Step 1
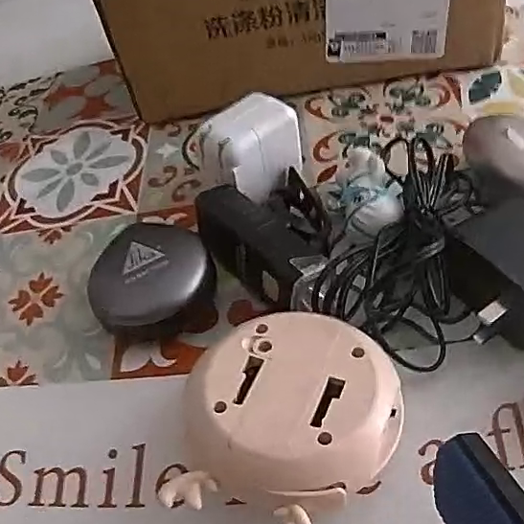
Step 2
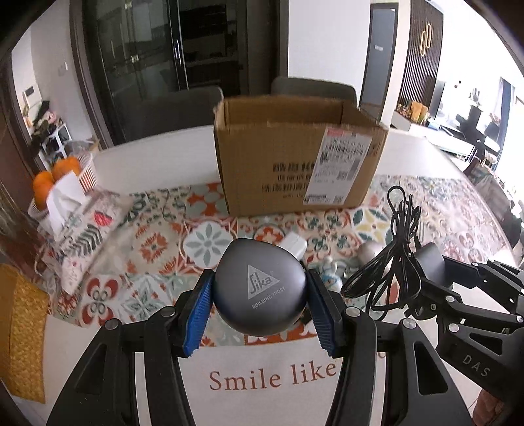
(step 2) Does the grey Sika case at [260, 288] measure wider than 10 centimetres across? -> No.
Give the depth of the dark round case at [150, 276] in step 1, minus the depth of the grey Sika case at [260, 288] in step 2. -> 13.4 centimetres.
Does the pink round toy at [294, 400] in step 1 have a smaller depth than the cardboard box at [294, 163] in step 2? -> Yes.
